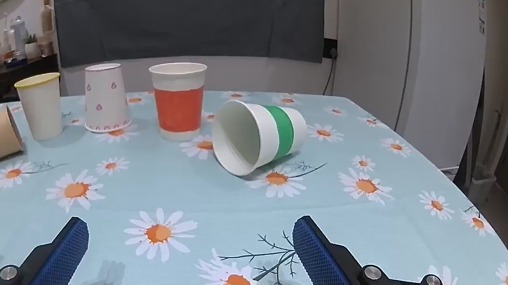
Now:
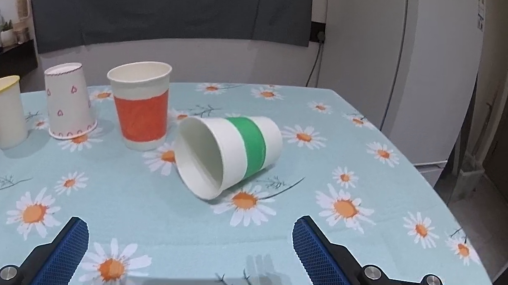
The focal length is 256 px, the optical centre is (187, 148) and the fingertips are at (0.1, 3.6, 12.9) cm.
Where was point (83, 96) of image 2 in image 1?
[121, 93]
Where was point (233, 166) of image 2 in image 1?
[268, 145]
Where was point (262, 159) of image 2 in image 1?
[290, 143]
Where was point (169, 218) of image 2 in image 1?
[210, 192]
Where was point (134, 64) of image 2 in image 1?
[170, 64]
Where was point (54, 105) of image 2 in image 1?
[93, 100]
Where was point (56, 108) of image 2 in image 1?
[95, 102]
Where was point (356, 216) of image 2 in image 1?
[376, 192]
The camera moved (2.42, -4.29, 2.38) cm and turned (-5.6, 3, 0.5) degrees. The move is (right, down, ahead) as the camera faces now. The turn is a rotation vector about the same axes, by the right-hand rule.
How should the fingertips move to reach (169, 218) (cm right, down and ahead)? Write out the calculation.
In image 1: (210, 192)
Lens distortion: small
Corrected for the turn = (210, 192) rotated by (5.6, -3, -0.5) degrees = (197, 166)
Shift in y = 166 - 218 = -52 px
Pixels from centre = 166 - 148 = 18 px
Depth = (focal length * move down - pixels from centre * move ahead) / shift = (256 * (-4.29) - 18 * 2.38) / (-52) = (-1098.24 - 42.84) / (-52) = -1141.08 / (-52) = 21.9 cm
Right of the camera ~ -1.5 cm
Down from the camera ~ 6.2 cm
Offset = (right, down, depth) - fingertips = (-1.5, 6.2, 21.9) - (0.1, 3.6, 12.9) = (-1.6, 2.6, 9.0) cm
Between the fingers? no
